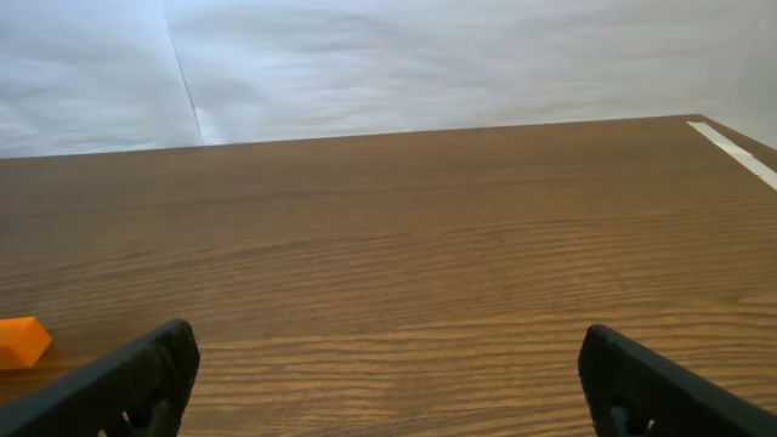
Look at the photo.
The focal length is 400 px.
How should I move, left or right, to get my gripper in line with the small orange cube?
Left, no doubt.

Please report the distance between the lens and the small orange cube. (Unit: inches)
The depth is 11 inches.

